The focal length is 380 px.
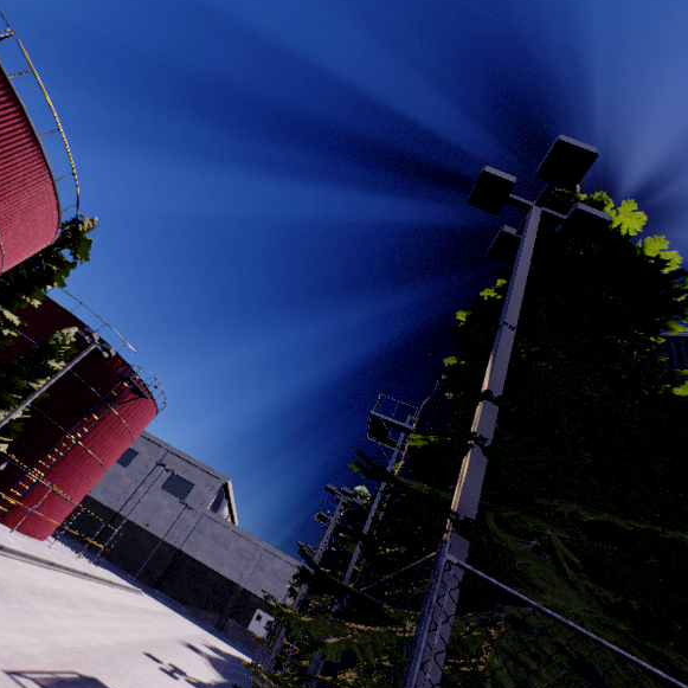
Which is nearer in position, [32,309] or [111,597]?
[111,597]

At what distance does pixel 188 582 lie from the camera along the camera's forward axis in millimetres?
51038

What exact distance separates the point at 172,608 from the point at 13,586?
129 ft

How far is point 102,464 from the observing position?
97.5 feet

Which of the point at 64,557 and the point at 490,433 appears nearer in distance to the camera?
the point at 490,433

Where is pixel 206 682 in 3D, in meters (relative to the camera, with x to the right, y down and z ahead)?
(-5.50, 13.57, 14.76)

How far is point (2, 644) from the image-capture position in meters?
7.26

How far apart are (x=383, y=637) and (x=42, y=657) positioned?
8280 mm

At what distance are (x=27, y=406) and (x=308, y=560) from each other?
91.3 feet

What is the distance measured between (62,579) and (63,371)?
10538 millimetres

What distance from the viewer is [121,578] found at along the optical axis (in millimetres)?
42067

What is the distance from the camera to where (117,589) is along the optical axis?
2772 cm

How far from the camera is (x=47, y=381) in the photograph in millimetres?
20331

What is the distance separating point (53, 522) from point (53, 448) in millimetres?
7033

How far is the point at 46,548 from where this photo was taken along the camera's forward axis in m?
25.0

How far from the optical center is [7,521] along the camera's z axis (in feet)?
77.0

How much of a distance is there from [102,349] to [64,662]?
59.5 feet

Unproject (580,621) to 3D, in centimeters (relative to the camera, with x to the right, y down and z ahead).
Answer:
(226, 266, 361)

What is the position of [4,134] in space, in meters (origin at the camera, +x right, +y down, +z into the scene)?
(-12.86, -7.90, 14.28)

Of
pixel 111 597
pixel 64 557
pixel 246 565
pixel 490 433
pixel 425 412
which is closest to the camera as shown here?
pixel 490 433

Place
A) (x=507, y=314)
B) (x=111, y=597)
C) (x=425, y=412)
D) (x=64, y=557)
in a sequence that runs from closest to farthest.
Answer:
1. (x=507, y=314)
2. (x=425, y=412)
3. (x=111, y=597)
4. (x=64, y=557)

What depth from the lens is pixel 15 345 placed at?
24530mm
